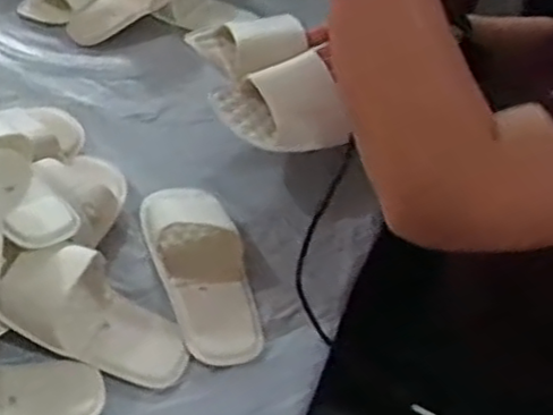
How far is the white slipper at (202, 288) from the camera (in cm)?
80.7
